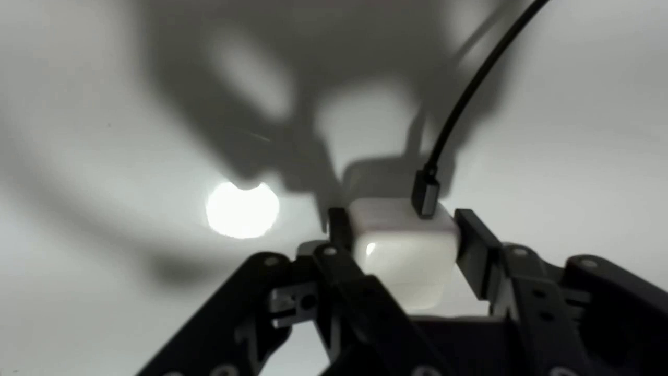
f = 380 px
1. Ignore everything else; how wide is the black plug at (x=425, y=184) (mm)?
approx. 10 millimetres
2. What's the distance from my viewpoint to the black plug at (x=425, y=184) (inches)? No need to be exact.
approx. 6 inches
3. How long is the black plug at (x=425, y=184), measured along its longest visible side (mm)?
approx. 20 millimetres
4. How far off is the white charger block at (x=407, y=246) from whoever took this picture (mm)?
approx. 146 millimetres
